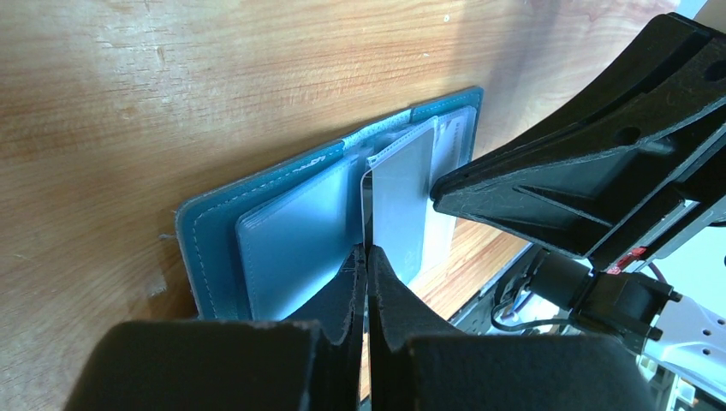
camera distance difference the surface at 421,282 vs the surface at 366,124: 0.111 m
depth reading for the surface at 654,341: 0.369 m
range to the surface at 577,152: 0.150 m
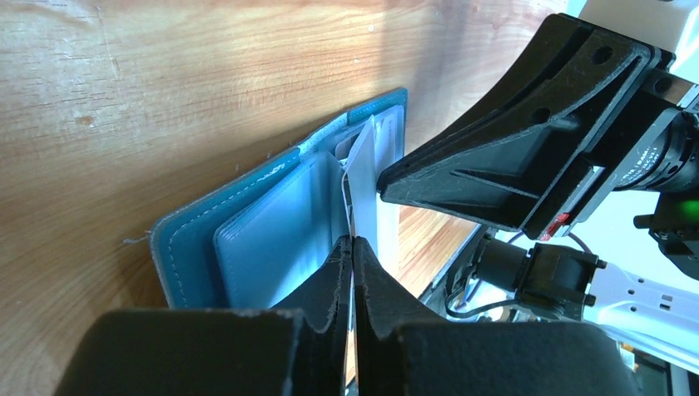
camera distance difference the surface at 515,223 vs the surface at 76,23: 0.115 m
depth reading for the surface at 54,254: 0.086 m
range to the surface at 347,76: 0.158 m
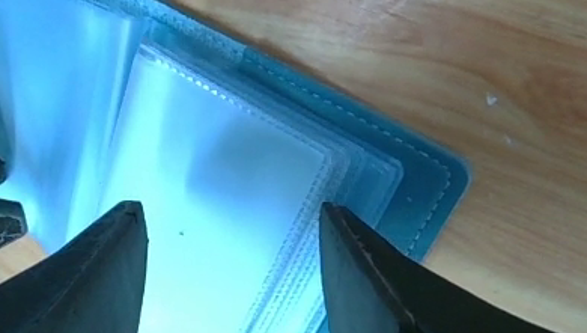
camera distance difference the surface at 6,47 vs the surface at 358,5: 0.039 m
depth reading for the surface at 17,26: 0.170 m
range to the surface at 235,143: 0.152 m
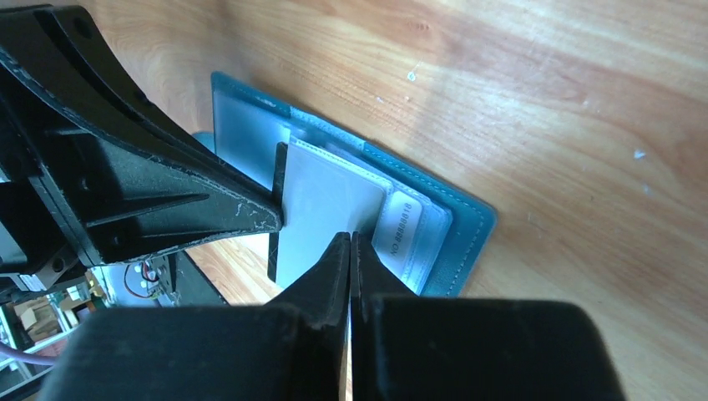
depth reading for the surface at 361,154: 0.146 m
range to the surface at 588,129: 0.093 m
